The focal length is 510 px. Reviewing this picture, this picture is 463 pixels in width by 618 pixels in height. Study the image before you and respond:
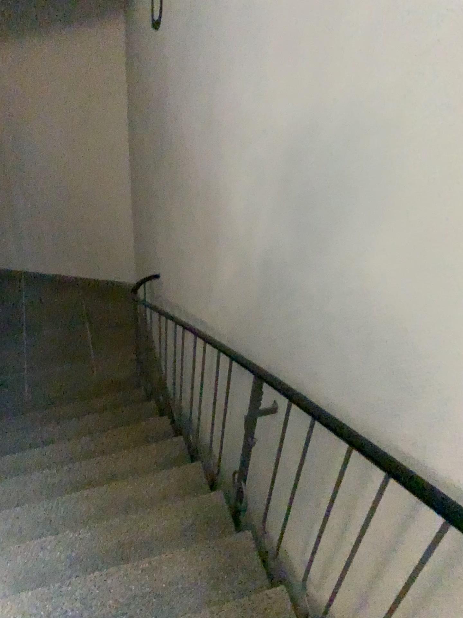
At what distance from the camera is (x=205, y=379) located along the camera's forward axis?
3.08 m

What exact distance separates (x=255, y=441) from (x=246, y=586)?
22.5 inches

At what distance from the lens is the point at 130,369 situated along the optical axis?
459cm

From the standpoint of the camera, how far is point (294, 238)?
66.3 inches

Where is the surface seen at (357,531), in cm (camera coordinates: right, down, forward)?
(37, 68, 152)

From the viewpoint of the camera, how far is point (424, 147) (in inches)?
40.7

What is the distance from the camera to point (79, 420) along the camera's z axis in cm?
368

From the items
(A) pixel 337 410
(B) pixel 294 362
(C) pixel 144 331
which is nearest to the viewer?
(A) pixel 337 410

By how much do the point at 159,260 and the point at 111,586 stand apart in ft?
8.49

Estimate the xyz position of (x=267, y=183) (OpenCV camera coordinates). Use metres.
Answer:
(0.13, -0.42, 1.83)

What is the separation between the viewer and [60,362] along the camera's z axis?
481cm

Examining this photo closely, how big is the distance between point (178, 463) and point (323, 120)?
2.15 metres

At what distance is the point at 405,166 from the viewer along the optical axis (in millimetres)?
1102

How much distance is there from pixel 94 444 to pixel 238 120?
222 cm

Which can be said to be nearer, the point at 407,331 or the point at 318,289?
the point at 407,331

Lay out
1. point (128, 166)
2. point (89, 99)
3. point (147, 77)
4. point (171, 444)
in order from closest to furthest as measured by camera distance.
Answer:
point (171, 444) → point (147, 77) → point (89, 99) → point (128, 166)

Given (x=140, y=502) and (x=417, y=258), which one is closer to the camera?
(x=417, y=258)

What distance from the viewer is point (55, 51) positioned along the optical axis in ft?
14.3

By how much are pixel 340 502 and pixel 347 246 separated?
803mm

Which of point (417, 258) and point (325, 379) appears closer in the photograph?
point (417, 258)

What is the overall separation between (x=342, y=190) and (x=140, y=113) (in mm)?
3422

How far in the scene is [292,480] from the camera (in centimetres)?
188

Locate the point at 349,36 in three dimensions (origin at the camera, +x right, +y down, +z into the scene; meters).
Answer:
(0.29, -0.64, 1.23)
